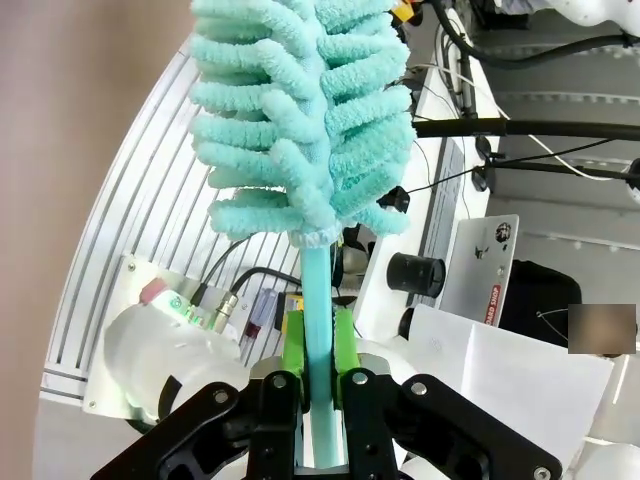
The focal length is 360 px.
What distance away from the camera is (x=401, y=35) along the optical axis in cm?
78.3

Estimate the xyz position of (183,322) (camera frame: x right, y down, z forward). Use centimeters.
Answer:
(-17.2, 9.6, 42.4)

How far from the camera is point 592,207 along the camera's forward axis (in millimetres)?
1988

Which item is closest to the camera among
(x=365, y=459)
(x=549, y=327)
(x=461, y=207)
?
(x=365, y=459)

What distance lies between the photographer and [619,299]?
170.2 centimetres

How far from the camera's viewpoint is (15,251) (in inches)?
9.08

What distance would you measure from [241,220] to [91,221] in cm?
41.2

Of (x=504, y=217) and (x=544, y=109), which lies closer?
(x=504, y=217)

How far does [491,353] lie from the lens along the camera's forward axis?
53.4 cm

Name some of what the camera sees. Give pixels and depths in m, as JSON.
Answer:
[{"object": "ribbed aluminium plate", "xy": [121, 221], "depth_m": 0.431}]

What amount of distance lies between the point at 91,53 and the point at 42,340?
0.871 ft

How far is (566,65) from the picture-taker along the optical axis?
2351 mm

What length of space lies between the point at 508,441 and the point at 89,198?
0.34 meters

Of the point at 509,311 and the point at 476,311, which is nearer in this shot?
the point at 476,311

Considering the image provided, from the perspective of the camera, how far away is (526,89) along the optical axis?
8.400 ft

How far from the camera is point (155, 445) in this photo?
0.260 feet

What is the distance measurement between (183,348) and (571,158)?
2768mm

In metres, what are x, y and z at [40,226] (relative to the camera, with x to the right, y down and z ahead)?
(-0.242, -0.016, 0.247)
